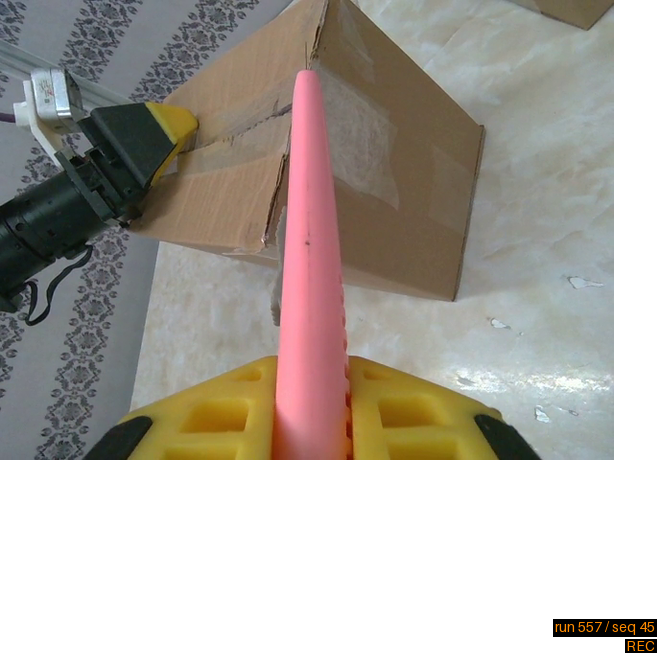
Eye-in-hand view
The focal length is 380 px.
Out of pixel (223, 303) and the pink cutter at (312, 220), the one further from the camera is pixel (223, 303).
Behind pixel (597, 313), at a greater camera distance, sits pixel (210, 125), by 2.0 inches.
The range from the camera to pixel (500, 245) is 9.9 inches.
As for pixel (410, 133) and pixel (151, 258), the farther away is pixel (151, 258).
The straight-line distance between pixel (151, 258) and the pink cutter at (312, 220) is 31.1 inches.
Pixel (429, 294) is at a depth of 9.7 inches.
